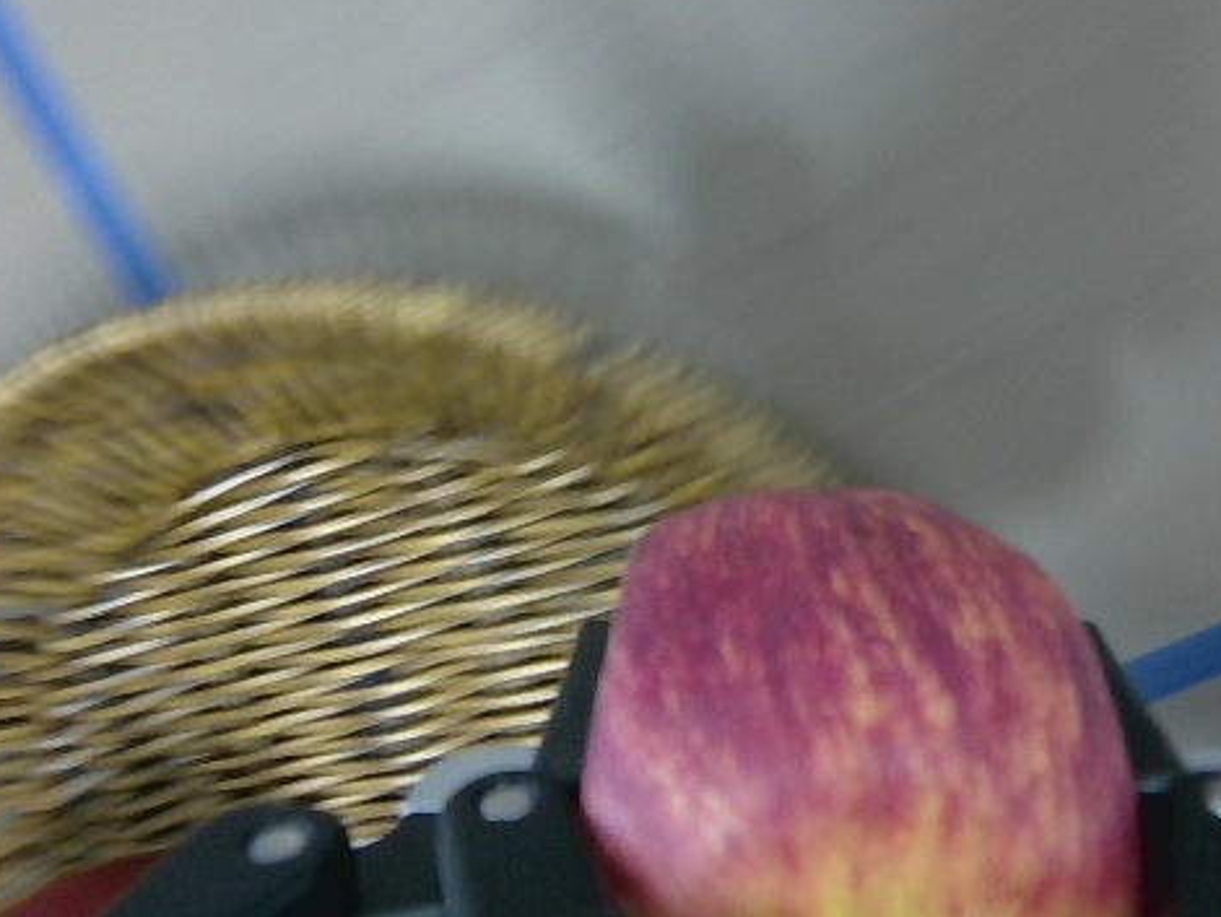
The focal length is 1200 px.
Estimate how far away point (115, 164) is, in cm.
24.3
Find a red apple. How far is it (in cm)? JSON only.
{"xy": [853, 723], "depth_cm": 10.3}
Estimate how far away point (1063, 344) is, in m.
0.223
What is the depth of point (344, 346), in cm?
20.9
